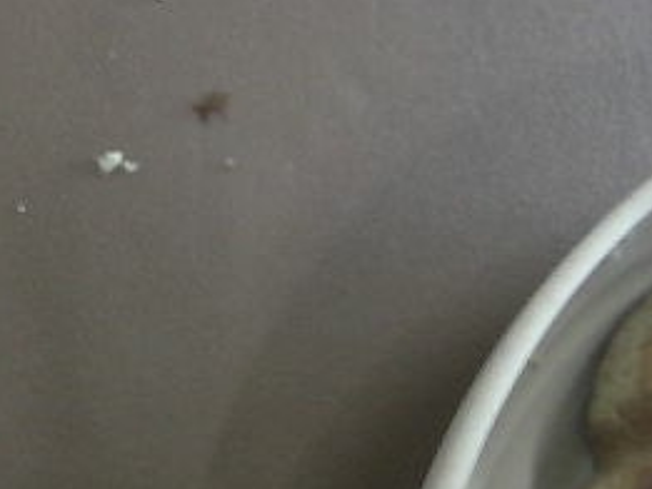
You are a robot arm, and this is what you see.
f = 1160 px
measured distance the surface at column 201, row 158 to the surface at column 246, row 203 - 1 cm
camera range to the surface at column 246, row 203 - 16 cm
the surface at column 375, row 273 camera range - 17 cm
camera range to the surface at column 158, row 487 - 15 cm
